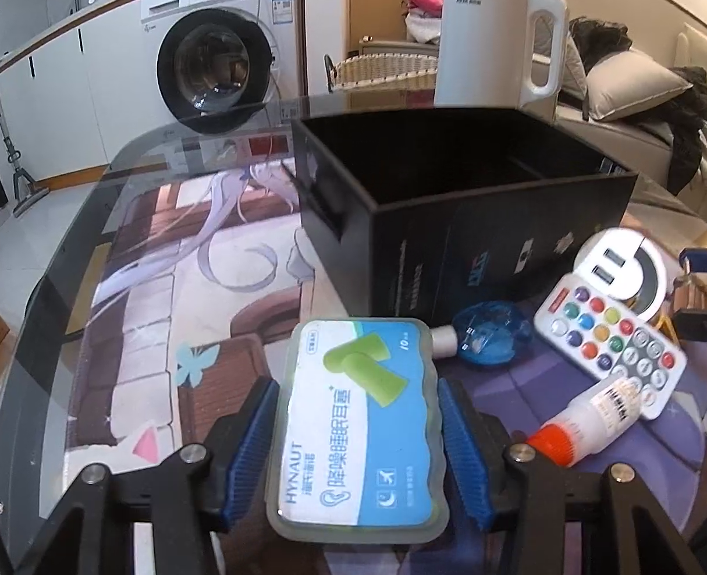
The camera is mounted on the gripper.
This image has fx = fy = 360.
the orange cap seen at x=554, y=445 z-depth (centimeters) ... 10.4
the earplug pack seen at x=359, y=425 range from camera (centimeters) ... 10.3
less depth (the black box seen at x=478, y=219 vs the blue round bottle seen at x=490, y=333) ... black box
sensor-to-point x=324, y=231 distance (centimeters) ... 17.9
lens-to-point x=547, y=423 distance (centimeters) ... 11.5
